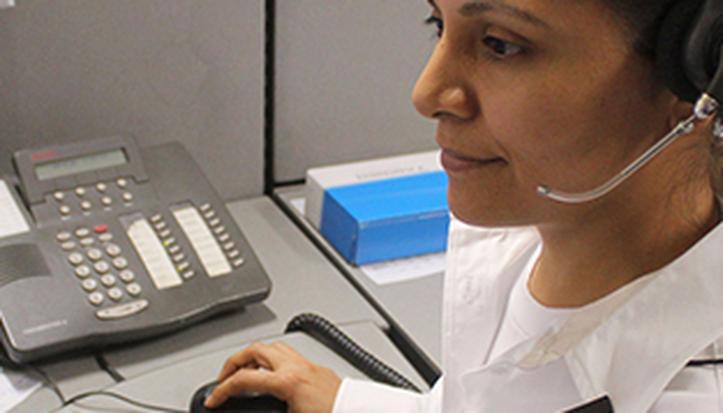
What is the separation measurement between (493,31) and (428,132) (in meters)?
0.93

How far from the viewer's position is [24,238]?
3.99ft

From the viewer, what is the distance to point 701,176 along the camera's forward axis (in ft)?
2.64

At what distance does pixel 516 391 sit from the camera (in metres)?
0.85

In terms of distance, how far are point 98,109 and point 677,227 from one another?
84 centimetres

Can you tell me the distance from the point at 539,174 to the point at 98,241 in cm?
63

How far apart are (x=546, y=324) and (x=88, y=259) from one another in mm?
548

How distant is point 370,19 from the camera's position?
5.09 ft

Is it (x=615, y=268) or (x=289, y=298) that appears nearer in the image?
(x=615, y=268)

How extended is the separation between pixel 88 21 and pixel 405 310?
512 mm

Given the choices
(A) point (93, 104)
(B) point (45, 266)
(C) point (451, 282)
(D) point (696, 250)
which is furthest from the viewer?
(A) point (93, 104)

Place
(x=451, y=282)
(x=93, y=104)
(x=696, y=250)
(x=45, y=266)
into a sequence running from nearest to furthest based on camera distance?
(x=696, y=250) → (x=451, y=282) → (x=45, y=266) → (x=93, y=104)

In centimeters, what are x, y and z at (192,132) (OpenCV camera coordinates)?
(-22, -10, 150)

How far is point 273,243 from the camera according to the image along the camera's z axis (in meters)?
1.43

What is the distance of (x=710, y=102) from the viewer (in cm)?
71

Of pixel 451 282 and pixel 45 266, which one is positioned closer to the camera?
pixel 451 282

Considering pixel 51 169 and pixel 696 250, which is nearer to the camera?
pixel 696 250

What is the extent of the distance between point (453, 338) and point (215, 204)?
456 millimetres

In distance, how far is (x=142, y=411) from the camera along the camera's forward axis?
1069 mm

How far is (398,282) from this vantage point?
1.34 m

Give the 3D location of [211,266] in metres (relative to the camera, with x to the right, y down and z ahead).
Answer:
(-0.16, 0.07, 1.26)

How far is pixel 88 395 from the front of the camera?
3.62 ft

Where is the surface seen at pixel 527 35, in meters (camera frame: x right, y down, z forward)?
(0.10, -0.10, 0.72)
